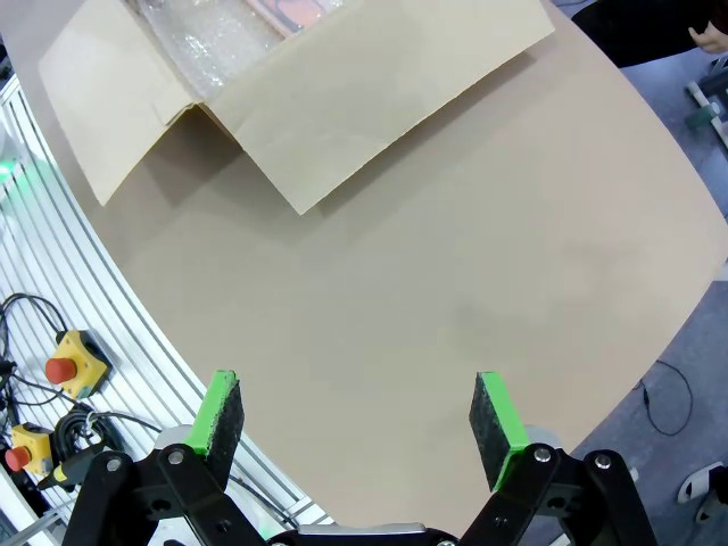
Query: Find the distance between the yellow emergency-stop box near x=68, y=363 and the camera. Roughly is fine.
Result: About 47cm.
Query: is pixel x=341, y=283 further away than 20cm from cam
Result: yes
Query: Depth reading at pixel x=346, y=381? Roughly is fine.
Result: Approximately 39cm.
Query: Is pixel x=302, y=355 nearer than 20cm to the camera or not?
Result: no
Query: If you measured straight from pixel x=669, y=312 to the yellow emergency-stop box near x=68, y=363 with a ruler, what would you get? Roughly is fine.
Result: I'd say 79cm.
Query: What's the depth to pixel x=211, y=156? Roughly is fine.
Result: That's 40cm.
Query: Looking at this photo, what's the depth of pixel x=596, y=355? Roughly is fine.
Result: The depth is 39cm.
Query: Depth reading at pixel x=669, y=312? Roughly is fine.
Result: About 38cm.
